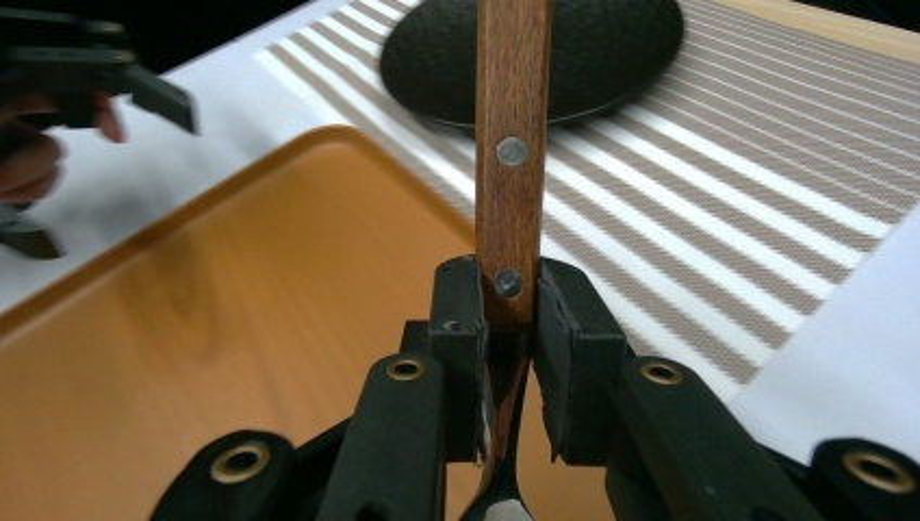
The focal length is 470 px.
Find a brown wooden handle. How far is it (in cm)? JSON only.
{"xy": [513, 77], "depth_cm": 8.0}
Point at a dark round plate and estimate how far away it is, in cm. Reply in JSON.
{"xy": [617, 37], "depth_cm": 32.4}
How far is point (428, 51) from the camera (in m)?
0.355
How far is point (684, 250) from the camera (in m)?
0.230
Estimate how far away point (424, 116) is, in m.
0.290
